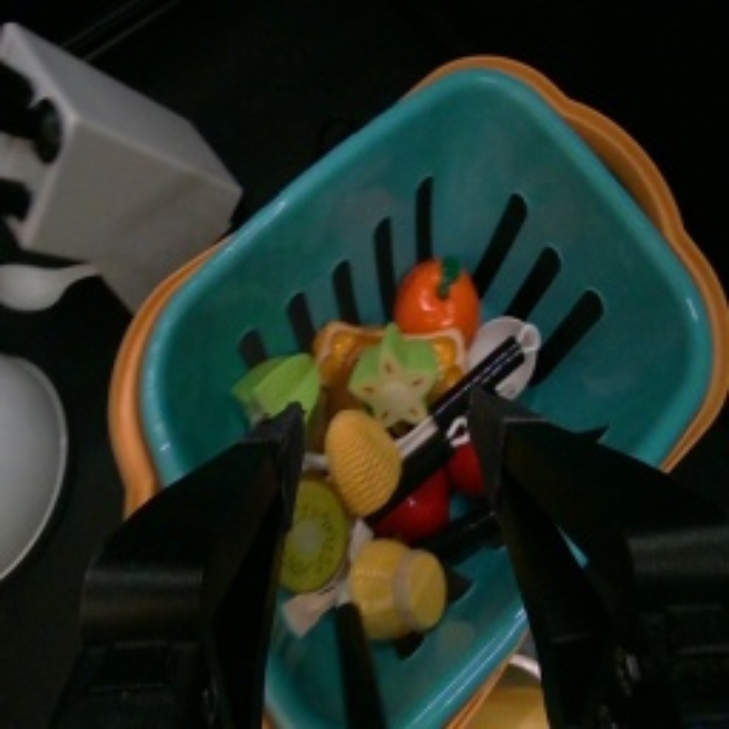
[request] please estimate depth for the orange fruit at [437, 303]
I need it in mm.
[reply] 314
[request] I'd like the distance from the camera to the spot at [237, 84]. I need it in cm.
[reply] 44.7
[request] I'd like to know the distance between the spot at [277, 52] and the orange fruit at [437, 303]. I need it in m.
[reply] 0.293
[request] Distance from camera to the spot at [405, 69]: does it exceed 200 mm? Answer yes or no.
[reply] Yes.
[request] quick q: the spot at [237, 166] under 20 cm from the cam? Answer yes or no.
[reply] No.
